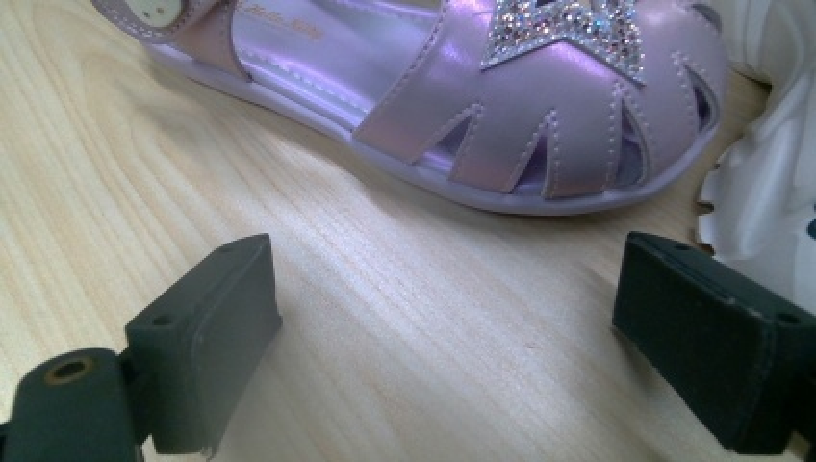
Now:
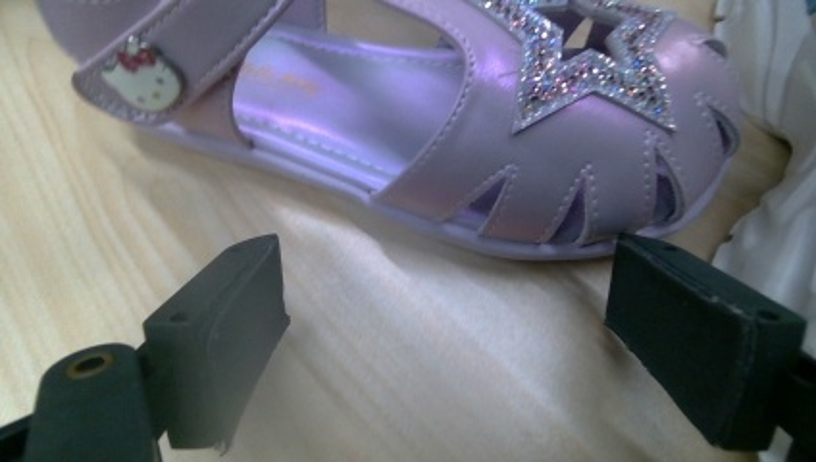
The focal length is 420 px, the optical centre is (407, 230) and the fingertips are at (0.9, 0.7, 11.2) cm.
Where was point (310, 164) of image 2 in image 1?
[301, 100]
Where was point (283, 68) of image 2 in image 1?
[292, 14]
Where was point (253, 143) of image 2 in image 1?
[251, 76]
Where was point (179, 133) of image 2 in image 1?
[187, 63]
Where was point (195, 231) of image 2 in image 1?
[201, 170]
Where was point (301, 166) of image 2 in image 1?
[292, 102]
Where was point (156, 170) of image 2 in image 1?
[169, 102]
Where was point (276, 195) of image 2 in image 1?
[273, 132]
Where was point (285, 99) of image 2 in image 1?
[289, 42]
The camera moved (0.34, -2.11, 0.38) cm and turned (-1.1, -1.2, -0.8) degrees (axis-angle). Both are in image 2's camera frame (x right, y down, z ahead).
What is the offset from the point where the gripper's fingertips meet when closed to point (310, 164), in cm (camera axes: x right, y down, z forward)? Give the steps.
In image 1: (301, 100)
Lens distortion: small
Corrected for the turn = (301, 100) rotated by (1.1, 1.2, 0.8) degrees = (312, 90)
Shift in y = 90 - 164 = -74 px
Pixels from centre = 90 - 230 = -140 px
Depth = (focal length * move down - pixels from centre * move ahead) / shift = (420 * (-2.11) - (-140) * 0.38) / (-74) = (-886.2 - (-53.2)) / (-74) = -833 / (-74) = 11.3 cm
Right of the camera = (x - centre x) * depth / focal length = (310 - 407) * 11.3 / 420 = -2.6 cm
Down from the camera = (y - centre y) * depth / focal length = (164 - 230) * 11.3 / 420 = -1.8 cm
From the fingertips = (right, down, depth) - fingertips = (-2.6, -1.8, 11.3) - (0.9, 0.7, 11.2) = (-3.5, -2.5, 0.1) cm
Between the fingers? no
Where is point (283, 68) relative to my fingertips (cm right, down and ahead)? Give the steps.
In image 1: (292, 14)
Lens distortion: small
Corrected for the turn = (292, 14) rotated by (1.1, 1.2, 0.8) degrees = (303, 3)
Shift in y = 3 - 68 = -65 px
Pixels from centre = 3 - 230 = -227 px
Depth = (focal length * move down - pixels from centre * move ahead) / shift = (420 * (-2.11) - (-227) * 0.38) / (-65) = (-886.2 - (-86.26)) / (-65) = -799.94 / (-65) = 12.3 cm
Right of the camera = (x - centre x) * depth / focal length = (283 - 407) * 12.3 / 420 = -3.6 cm
Down from the camera = (y - centre y) * depth / focal length = (68 - 230) * 12.3 / 420 = -4.7 cm
From the fingertips = (right, down, depth) - fingertips = (-3.6, -4.7, 12.3) - (0.9, 0.7, 11.2) = (-4.5, -5.4, 1.1) cm
Between the fingers? no
